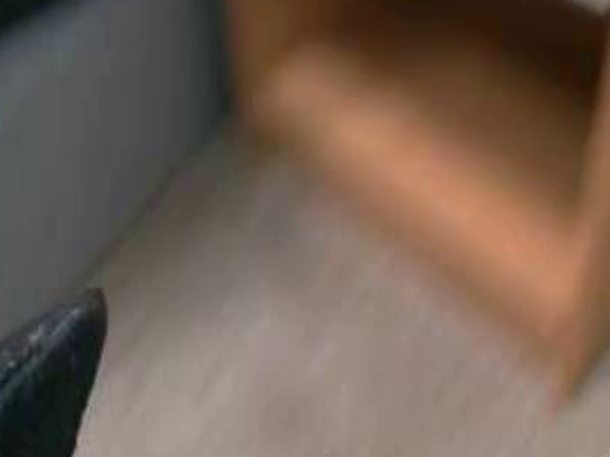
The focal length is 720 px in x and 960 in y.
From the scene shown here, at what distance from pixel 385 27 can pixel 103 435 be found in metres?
0.397

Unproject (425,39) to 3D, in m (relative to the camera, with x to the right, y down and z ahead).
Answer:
(0.118, -0.138, 0.714)

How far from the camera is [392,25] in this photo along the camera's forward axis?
72.9 cm

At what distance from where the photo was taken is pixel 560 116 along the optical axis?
0.642m

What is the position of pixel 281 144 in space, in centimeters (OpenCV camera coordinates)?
(-2.2, -5.9, 69.7)

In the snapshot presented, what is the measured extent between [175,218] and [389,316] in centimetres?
22.0

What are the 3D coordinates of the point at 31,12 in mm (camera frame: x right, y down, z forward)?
(-230, -136, 639)

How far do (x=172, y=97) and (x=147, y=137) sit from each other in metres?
0.041

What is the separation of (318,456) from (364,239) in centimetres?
16.5

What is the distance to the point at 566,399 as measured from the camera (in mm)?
511

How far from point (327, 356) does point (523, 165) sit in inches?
8.32

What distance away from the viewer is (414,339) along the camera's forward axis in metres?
0.558

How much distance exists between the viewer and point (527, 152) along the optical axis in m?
0.619

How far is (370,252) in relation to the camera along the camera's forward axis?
615 millimetres

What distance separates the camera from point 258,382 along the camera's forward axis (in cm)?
55.2

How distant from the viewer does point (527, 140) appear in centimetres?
62.8

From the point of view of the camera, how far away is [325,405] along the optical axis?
0.534 meters

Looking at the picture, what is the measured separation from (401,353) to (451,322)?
4.6 centimetres
